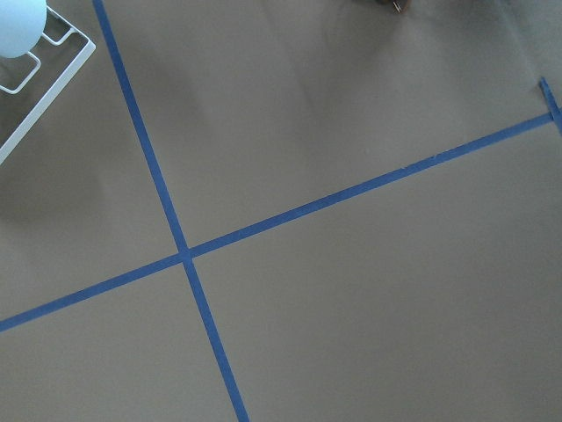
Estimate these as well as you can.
**How far away from the viewer does the spot at pixel column 317, row 404 sit? Round it. Say it as you would aloud.**
thirty-nine centimetres

**Can you tell how far the spot at pixel column 367, row 192 is from the camera? Round it. Say it as you would aloud.**
forty-one centimetres

**Tell me the distance between the camera and the spot at pixel column 200, row 236. Round it. Say it as you would aloud.**
forty centimetres

**Please give distance of the spot at pixel column 367, row 192 from the spot at pixel column 465, row 298. Round it. Say it as you would aloud.**
fourteen centimetres

